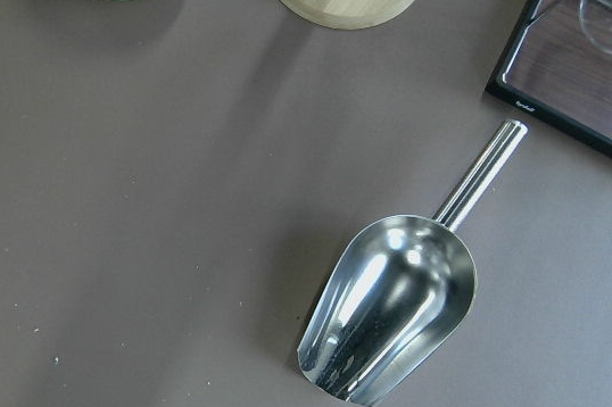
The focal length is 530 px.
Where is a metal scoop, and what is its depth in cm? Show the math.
Location: (390, 304)
Edge pixels: (382, 219), (470, 307)
Apparent size = √((470 − 382)² + (307 − 219)²) = 124 px
Actual size ≈ 8.8 cm
Depth = focal length × actual size ÷ apparent size = 530 × 8.8 ÷ 124 = 37.6 cm
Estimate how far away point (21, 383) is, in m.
0.39
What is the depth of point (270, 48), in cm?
43.4
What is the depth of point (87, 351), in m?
0.39
